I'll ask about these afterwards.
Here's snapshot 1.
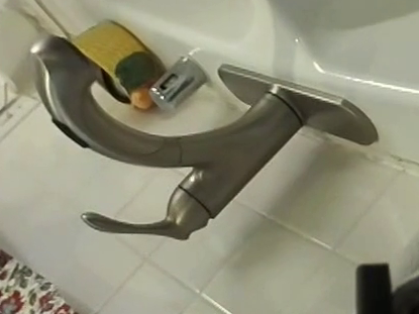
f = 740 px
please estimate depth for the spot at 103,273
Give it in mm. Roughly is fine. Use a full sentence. The spot at 103,273 sits 881 millimetres from the camera.
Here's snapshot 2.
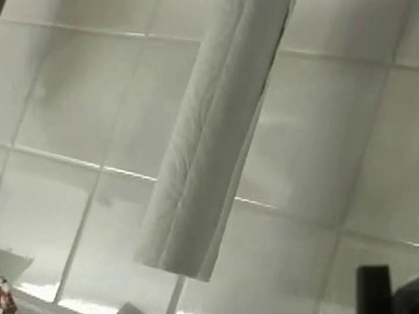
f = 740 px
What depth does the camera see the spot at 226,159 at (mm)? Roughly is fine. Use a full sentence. The depth of the spot at 226,159 is 417 millimetres.
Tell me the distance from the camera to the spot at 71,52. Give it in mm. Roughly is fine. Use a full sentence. Looking through the camera, the spot at 71,52 is about 643 millimetres away.
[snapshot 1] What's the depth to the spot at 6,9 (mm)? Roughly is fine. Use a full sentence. The spot at 6,9 has a depth from the camera of 1213 millimetres.
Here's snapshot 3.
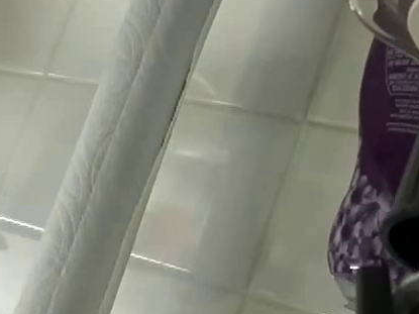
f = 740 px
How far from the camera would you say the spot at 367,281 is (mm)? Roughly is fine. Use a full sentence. Judging by eye, the spot at 367,281 is 150 millimetres from the camera.
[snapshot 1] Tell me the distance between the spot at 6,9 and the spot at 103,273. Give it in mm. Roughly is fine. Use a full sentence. The real-world distance between the spot at 6,9 and the spot at 103,273 is approximately 514 millimetres.
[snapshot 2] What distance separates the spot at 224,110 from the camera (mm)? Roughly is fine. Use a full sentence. The camera's distance to the spot at 224,110 comes out to 420 millimetres.
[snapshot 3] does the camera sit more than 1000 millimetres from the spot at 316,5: no
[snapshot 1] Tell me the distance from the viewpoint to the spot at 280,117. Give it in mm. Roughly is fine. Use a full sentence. The depth of the spot at 280,117 is 785 millimetres.
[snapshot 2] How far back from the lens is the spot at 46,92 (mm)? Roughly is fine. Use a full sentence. Relative to the camera, the spot at 46,92 sits at a depth of 650 millimetres.
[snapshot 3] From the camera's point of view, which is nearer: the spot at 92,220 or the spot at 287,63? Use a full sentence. Of the spot at 92,220 and the spot at 287,63, the shallower in depth is the spot at 92,220.
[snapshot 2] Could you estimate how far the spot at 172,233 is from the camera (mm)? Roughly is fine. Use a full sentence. The distance from the camera to the spot at 172,233 is 412 millimetres.
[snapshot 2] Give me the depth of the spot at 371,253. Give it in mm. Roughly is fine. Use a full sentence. The spot at 371,253 appears at a camera distance of 431 millimetres.
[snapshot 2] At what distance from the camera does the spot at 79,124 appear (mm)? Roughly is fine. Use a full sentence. The range from the camera to the spot at 79,124 is 616 millimetres.
